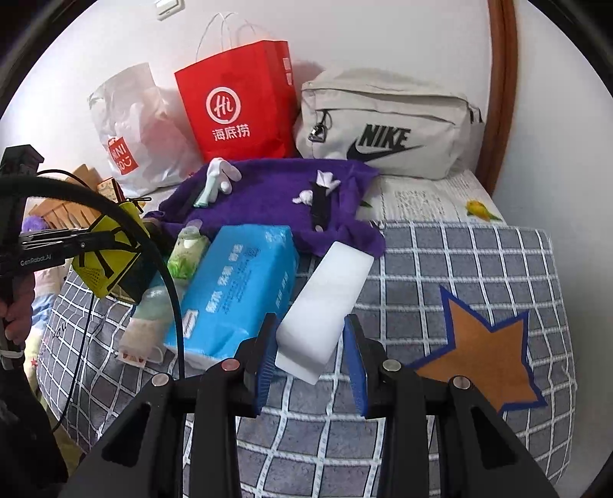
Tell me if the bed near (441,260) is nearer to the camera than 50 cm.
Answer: yes
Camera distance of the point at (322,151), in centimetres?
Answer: about 39.7 cm
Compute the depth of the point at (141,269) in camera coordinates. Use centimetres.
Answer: about 27.2 cm
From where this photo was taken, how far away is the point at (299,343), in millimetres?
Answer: about 107 mm
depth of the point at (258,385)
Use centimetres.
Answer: about 7.2 cm
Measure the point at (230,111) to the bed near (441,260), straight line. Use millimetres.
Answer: about 460 mm
